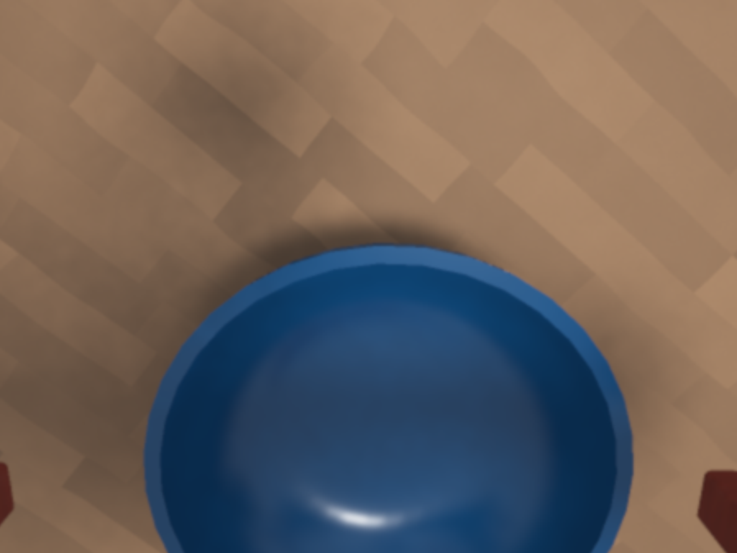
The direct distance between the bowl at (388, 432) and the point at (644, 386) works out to 5.8cm.
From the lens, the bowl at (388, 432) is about 14.3cm away.
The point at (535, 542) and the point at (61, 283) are 11.4cm apart.
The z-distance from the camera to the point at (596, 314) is 13.9cm.
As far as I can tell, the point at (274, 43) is 12.3cm from the camera.
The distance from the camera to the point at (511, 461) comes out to 14.2cm.
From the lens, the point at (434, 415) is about 14.2cm away.
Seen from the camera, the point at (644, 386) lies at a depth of 14.4cm.
